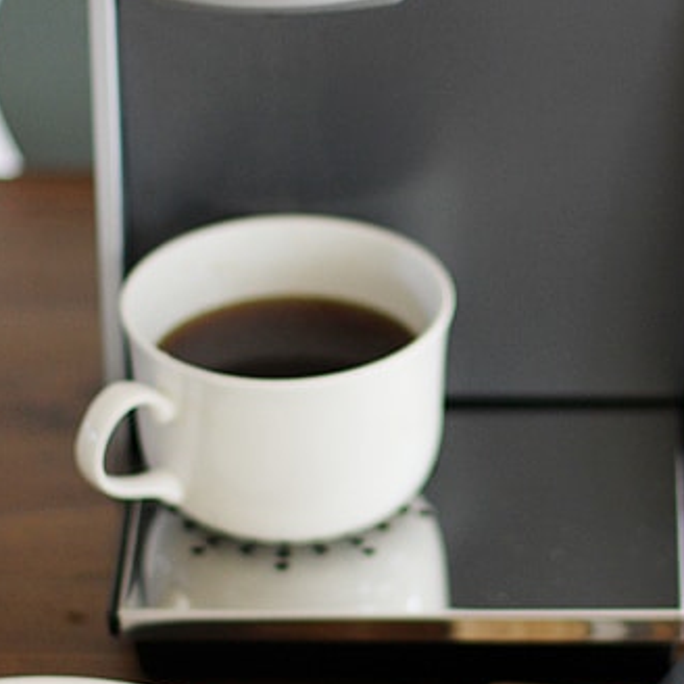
**The white coffee cup at 276,420 is how far from the camera? Roughly is fine.**
1001 millimeters

**Depth estimate for the drip tray at 455,547, please. Roughly is fine.**
1045 millimeters

**I'd like the distance from the camera to the spot at pixel 261,539. Roughly is fine.**
1027 millimeters

**Is the spot at pixel 30,522 less than 2000 millimeters from the camera? True or false?**
true

**More than 1500 millimeters between the camera and the spot at pixel 278,547? True or false?**
false

**how far the white coffee cup at 276,420 from the drip tray at 455,547
Roughly is fine.**
78 millimeters

**Can you tell how far the spot at pixel 447,551 is from the camera? Roughly is fine.**
1042 millimeters

